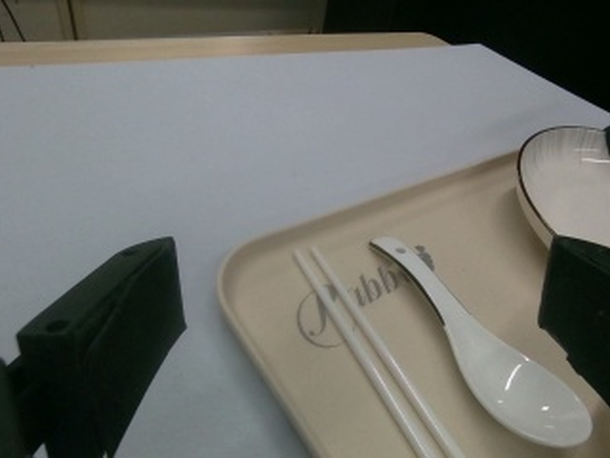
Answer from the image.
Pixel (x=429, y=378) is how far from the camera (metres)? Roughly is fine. 0.19 metres
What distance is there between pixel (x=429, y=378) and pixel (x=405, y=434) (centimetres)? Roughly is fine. 3 centimetres
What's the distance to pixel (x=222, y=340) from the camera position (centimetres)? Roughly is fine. 18 centimetres
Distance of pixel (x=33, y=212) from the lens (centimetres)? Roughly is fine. 22 centimetres
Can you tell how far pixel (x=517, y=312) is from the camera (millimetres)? 229 millimetres
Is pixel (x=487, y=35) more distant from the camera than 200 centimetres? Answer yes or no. no
